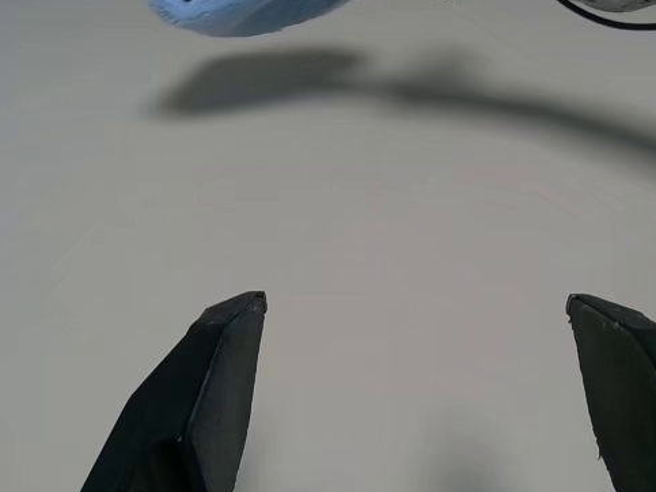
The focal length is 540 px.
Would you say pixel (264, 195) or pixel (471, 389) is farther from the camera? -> pixel (264, 195)
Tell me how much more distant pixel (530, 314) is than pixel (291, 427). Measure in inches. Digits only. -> 1.4
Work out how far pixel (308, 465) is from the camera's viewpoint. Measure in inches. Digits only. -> 6.8
